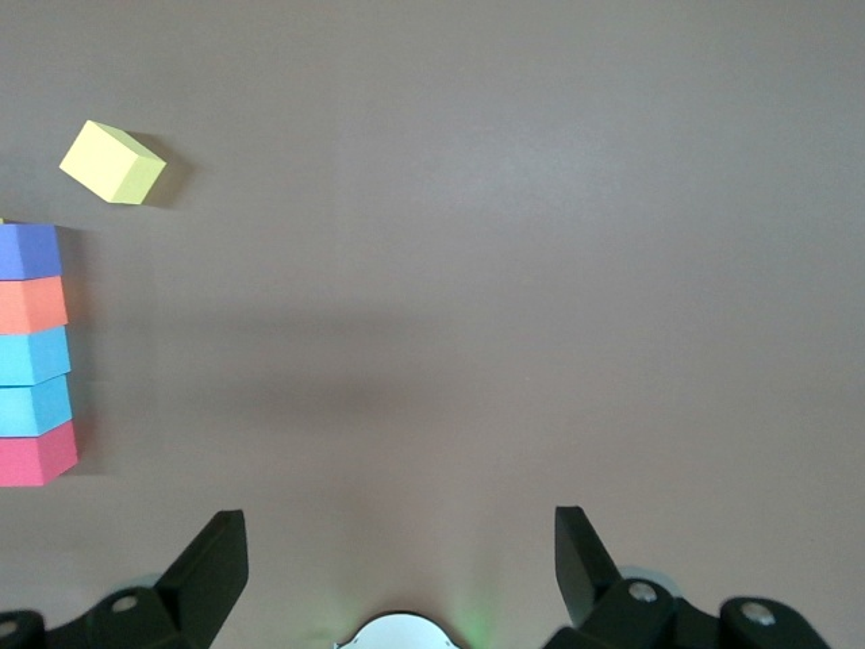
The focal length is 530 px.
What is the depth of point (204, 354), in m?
0.646
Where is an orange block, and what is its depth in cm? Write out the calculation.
Position in the image: (31, 303)
Edge pixels: (29, 280), (34, 331)
Span in the image = √((34 − 29)² + (331 − 280)²) = 51 px
Real span ≈ 5.8 cm
Depth = focal length × real span / span in the image = 530 × 5.8 / 51 = 60.3 cm
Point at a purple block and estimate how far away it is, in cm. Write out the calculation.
Position in the image: (29, 244)
Edge pixels: (31, 225), (31, 279)
Span in the image = 279 − 225 = 54 px
Real span ≈ 6.0 cm
Depth = focal length × real span / span in the image = 530 × 6.0 / 54 = 58.9 cm
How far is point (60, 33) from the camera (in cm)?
57.9
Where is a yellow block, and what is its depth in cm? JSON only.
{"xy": [106, 158], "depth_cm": 54.3}
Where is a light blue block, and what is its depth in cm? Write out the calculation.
Position in the image: (34, 358)
Edge pixels: (29, 334), (36, 382)
Span in the image = √((36 − 29)² + (382 − 334)²) = 49 px
Real span ≈ 5.6 cm
Depth = focal length × real span / span in the image = 530 × 5.6 / 49 = 60.6 cm
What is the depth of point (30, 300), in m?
0.583
